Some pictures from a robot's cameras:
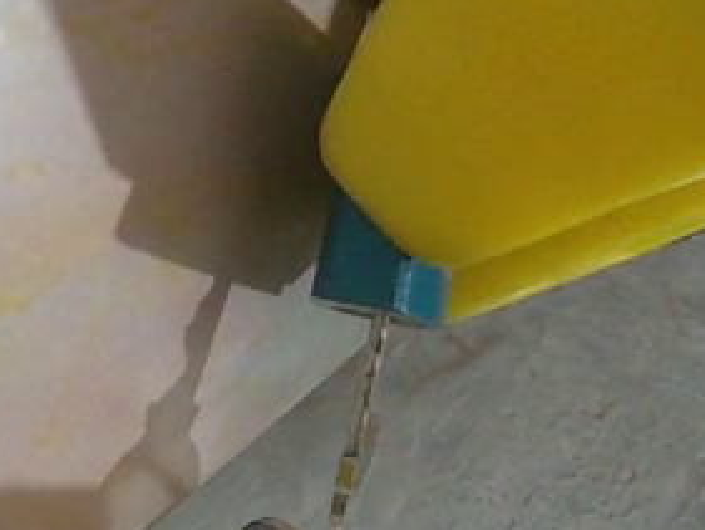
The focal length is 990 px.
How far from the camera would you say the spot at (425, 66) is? about 7.1 centimetres
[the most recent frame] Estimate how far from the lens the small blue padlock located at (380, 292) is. about 8.1 centimetres
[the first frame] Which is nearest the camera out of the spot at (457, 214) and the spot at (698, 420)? the spot at (457, 214)
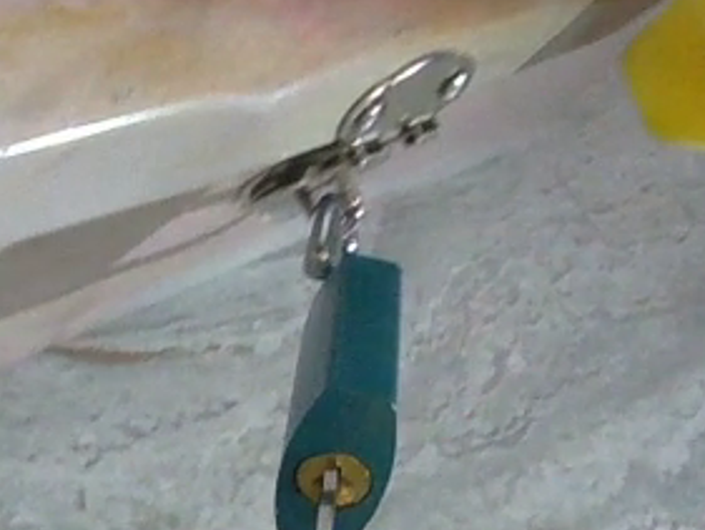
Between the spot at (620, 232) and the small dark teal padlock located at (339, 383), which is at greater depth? the spot at (620, 232)
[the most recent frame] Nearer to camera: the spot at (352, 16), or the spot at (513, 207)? the spot at (352, 16)
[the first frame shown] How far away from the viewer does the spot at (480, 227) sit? about 7.5 centimetres
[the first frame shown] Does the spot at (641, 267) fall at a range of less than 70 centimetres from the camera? yes
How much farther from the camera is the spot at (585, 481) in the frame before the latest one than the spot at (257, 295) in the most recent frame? 10.2 centimetres
